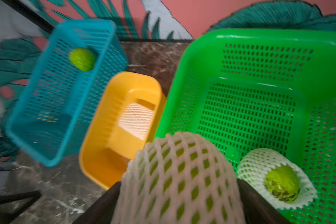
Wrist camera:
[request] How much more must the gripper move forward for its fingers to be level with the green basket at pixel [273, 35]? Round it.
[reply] Looks like 16 cm.
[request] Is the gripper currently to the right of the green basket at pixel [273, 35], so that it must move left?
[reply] no
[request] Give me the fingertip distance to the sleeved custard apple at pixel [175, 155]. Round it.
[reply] Close to 4 cm.
